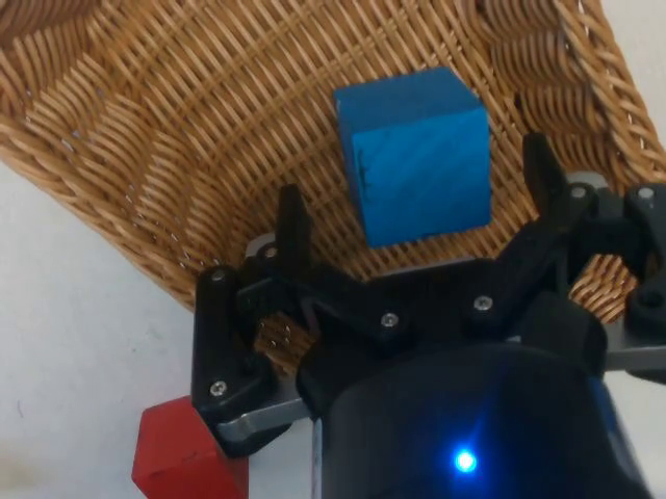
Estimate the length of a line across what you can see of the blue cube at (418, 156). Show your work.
True span ≈ 6.7 cm
Opposite edges: (402, 76), (435, 235)
Span in the image = √((435 - 402)² + (235 - 76)²) = 162 px
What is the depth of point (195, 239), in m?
0.263
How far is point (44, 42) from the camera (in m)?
0.224
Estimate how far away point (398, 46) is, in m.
0.263
